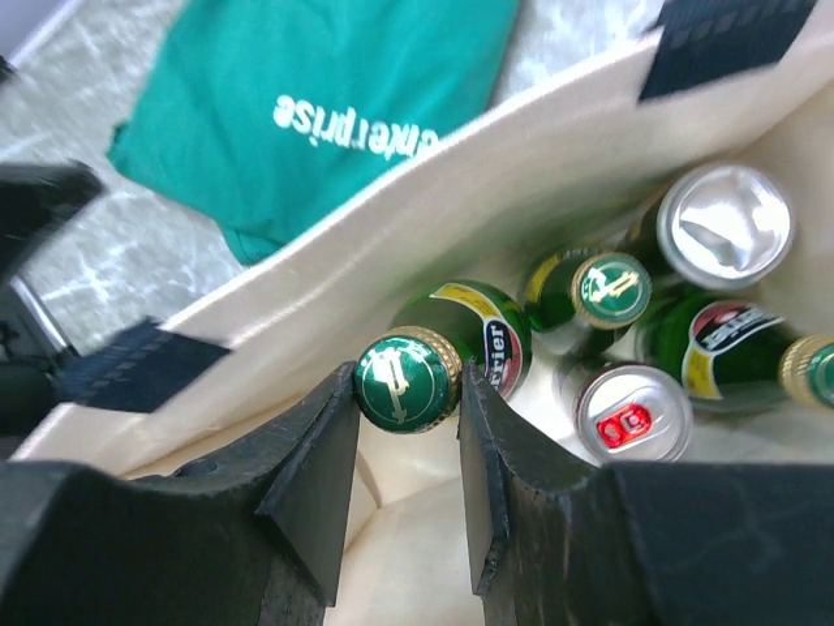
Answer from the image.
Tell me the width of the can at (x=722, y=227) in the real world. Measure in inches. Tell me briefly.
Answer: Looks like 2.1 in.
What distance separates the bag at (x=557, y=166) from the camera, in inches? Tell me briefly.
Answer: I'd estimate 7.5 in.
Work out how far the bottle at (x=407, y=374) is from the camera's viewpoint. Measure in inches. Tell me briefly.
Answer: Its depth is about 5.3 in.
